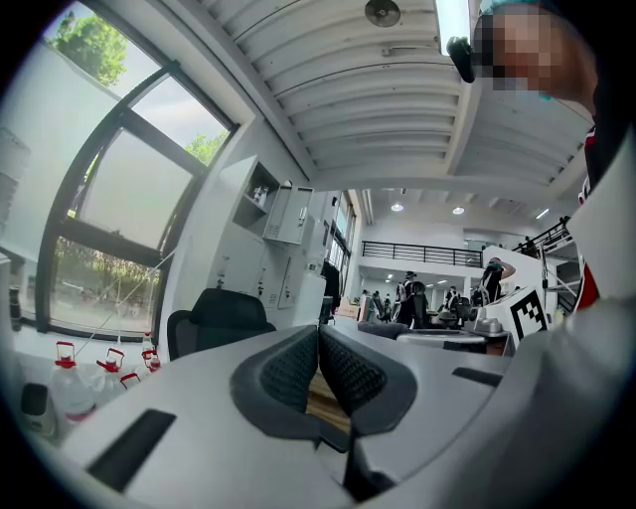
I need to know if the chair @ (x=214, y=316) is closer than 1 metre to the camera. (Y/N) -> Y
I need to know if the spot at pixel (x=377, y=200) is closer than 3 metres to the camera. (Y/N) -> N
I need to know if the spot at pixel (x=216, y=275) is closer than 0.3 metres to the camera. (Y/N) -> N
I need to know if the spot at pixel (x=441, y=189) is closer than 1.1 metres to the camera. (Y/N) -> N
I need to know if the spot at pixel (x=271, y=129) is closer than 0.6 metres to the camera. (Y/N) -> N
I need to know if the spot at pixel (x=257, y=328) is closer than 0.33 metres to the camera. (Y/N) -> N
